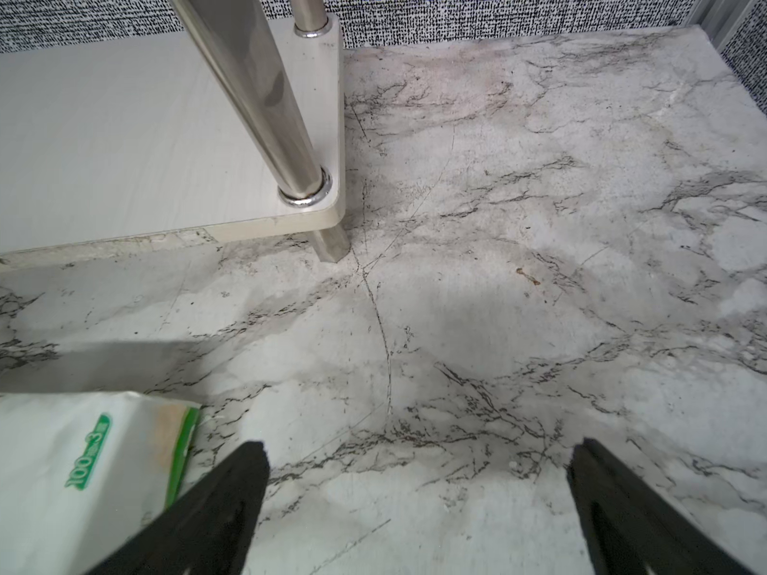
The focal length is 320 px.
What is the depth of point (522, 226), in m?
0.25
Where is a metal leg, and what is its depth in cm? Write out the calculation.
Location: (330, 242)
Edges: (314, 249), (348, 240)
Apparent size = √((348 - 314)² + (249 - 240)²) = 35 px
Physical size ≈ 2.4 cm
Depth = focal length · physical size / apparent size = 320 · 2.4 / 35 = 21.9 cm
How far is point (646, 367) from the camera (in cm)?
19.6
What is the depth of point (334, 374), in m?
0.20
